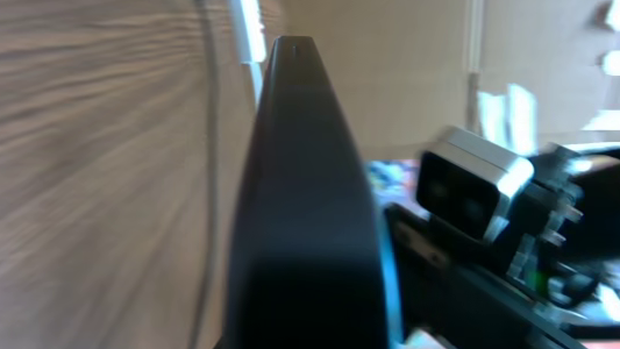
Prompt: Estimate how far from the lens pixel (59, 78) is. Answer in mm. No need to be exact.
Response: 221

Prompt: Compare pixel (607, 232) with pixel (161, 169): which one is closer to the camera?
Response: pixel (607, 232)

Prompt: delta depth pixel (514, 76) vs pixel (23, 72) (mm)? No need to be exact.
Response: 702

Prompt: How far does pixel (482, 207) lie from the point of view of this shot (mm)? No need to be exact.
Response: 170

Prompt: Any idea how far pixel (23, 72) is from pixel (482, 207) (mm)? No need to be exact.
Response: 243

Prompt: What's the distance to pixel (394, 194) from the camera position (mm)? No need to be exact.
Response: 1078

